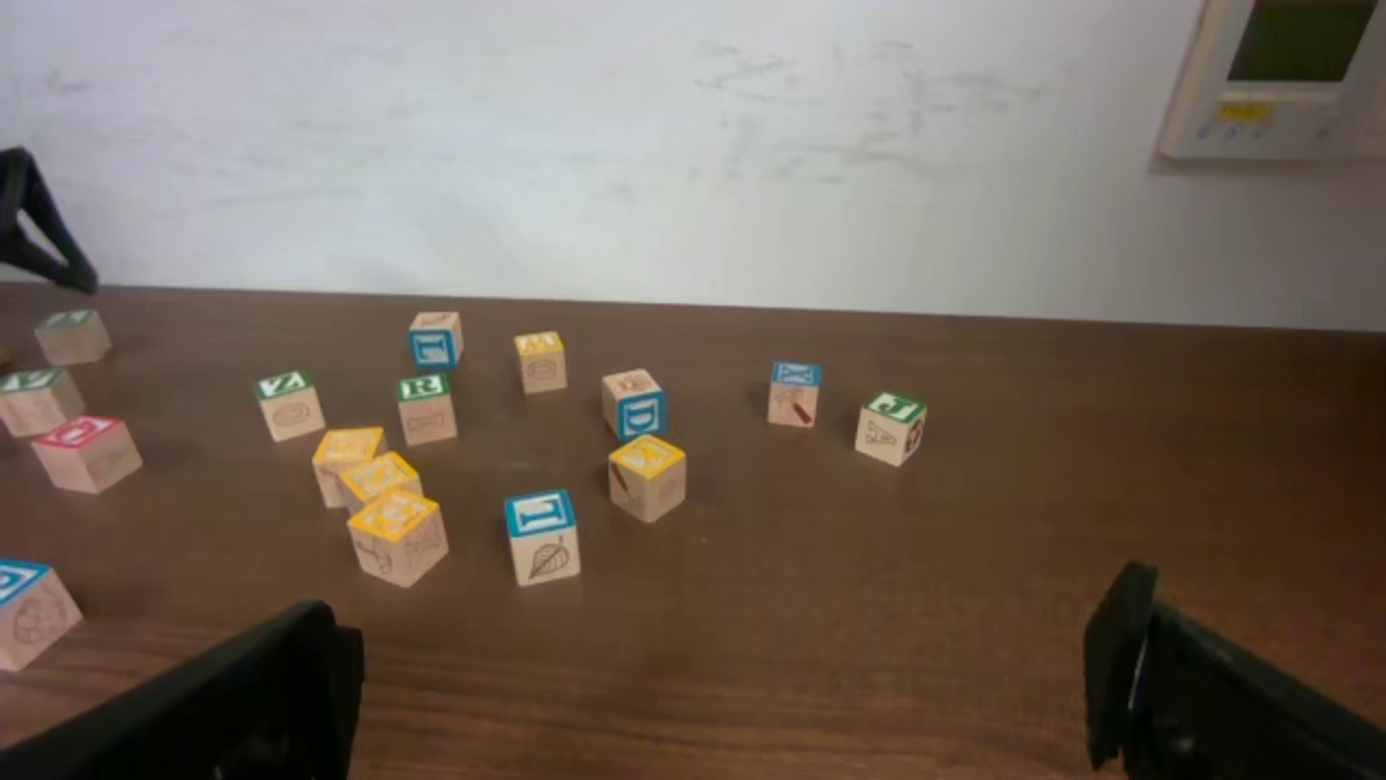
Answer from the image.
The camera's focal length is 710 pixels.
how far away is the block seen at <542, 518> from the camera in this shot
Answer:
0.327m
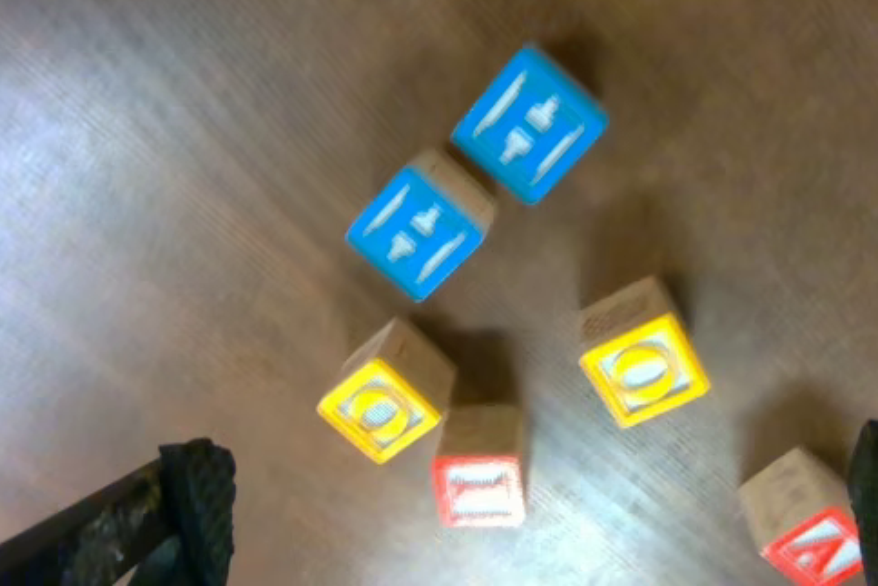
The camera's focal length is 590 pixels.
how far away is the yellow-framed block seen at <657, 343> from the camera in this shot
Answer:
0.177m
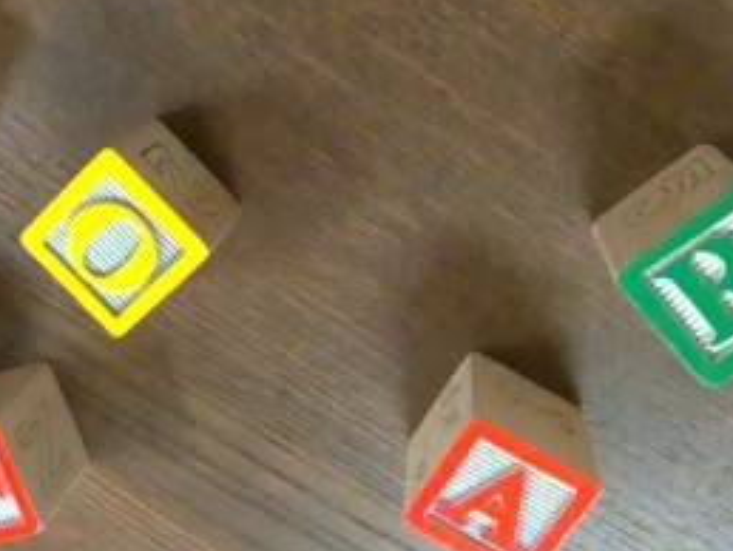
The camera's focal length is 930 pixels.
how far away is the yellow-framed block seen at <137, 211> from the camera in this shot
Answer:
0.187m
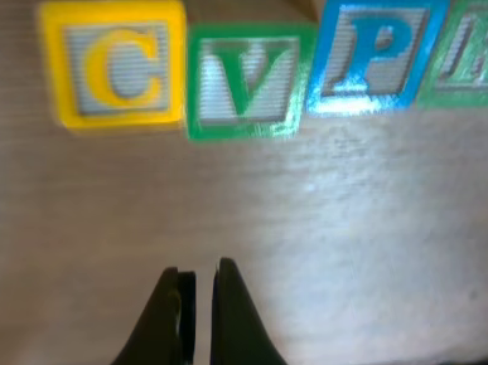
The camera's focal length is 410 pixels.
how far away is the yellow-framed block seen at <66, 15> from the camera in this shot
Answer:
0.084m
